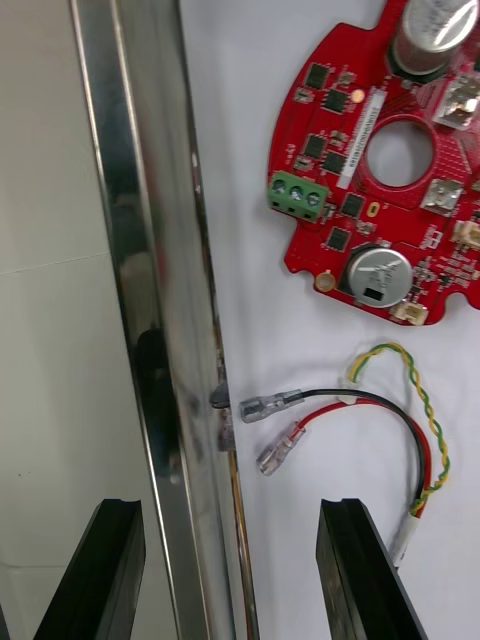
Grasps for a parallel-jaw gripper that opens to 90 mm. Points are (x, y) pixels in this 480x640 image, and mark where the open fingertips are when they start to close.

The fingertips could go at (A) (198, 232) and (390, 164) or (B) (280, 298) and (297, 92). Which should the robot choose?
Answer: B

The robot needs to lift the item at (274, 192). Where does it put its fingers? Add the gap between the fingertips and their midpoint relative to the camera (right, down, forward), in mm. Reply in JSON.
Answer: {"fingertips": [[282, 255], [311, 141]], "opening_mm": 33, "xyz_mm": [19, -35, 117]}

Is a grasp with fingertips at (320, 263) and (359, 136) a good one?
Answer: No

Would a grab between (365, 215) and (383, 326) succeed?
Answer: Yes

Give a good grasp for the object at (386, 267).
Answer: [[338, 328], [410, 215]]

